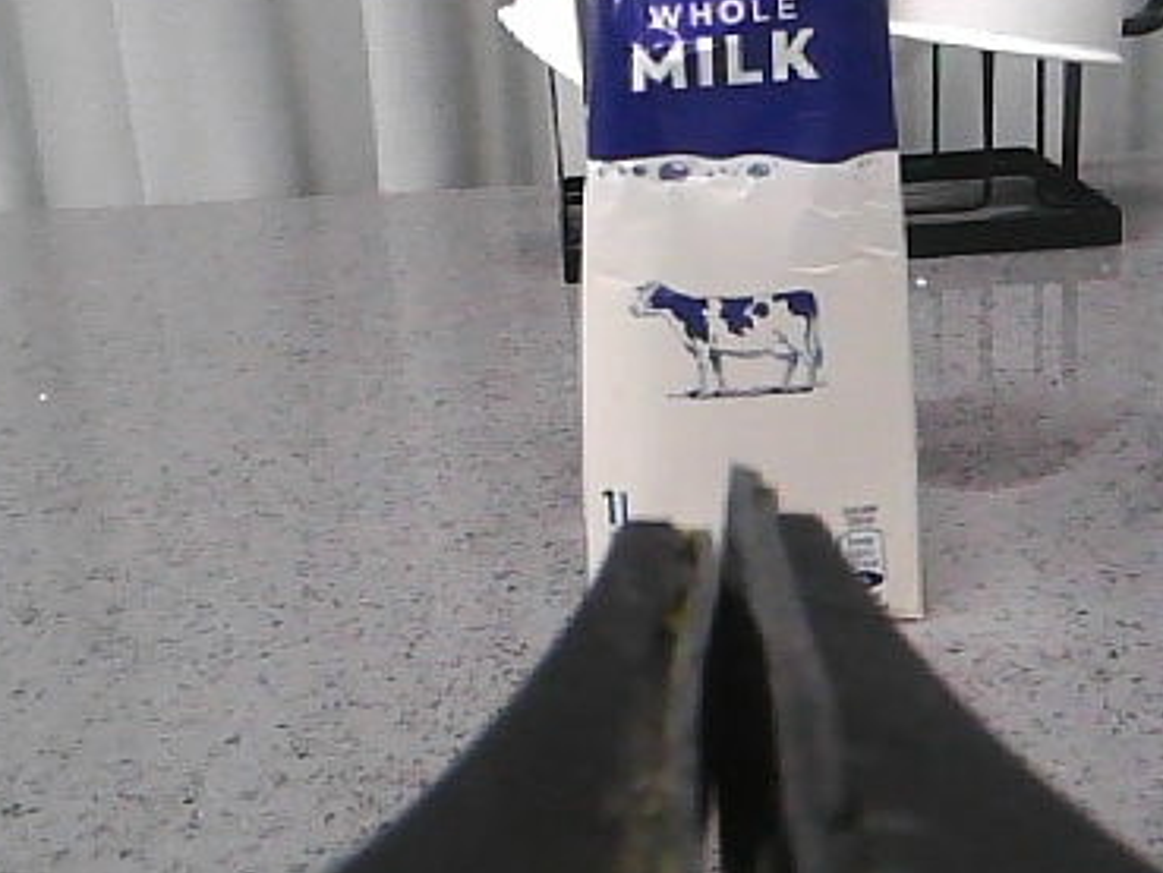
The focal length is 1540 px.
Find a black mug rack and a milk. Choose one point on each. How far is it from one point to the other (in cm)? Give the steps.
Black mug rack: pixel (1032, 190), depth ≈ 70.4 cm
Milk: pixel (739, 146), depth ≈ 30.7 cm
Gap across the image ≈ 14.0 cm
Depth gap = 70.4 - 30.7 = 39.7 cm
Straight-line distance = √(gap across the image² + depth gap²) = √(14.0² + 39.7²) = 42.1 cm
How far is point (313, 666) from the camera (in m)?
0.34
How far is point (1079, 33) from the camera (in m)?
0.58
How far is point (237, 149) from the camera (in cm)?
78.8
